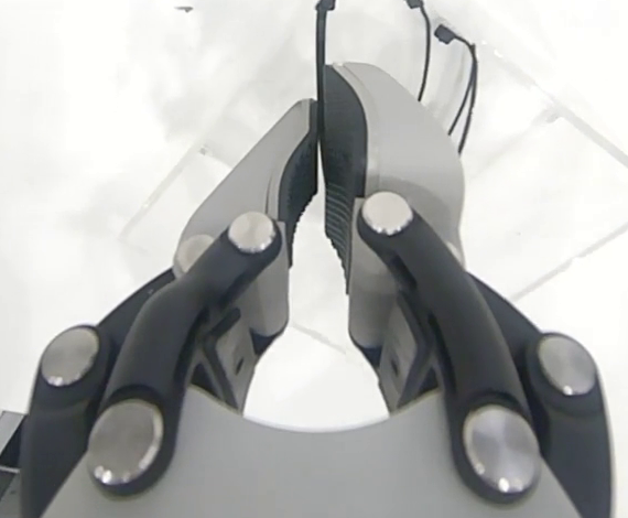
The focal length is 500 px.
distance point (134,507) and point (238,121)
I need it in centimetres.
10.8

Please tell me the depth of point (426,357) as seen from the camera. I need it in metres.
0.080

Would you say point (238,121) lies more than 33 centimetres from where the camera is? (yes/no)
No.

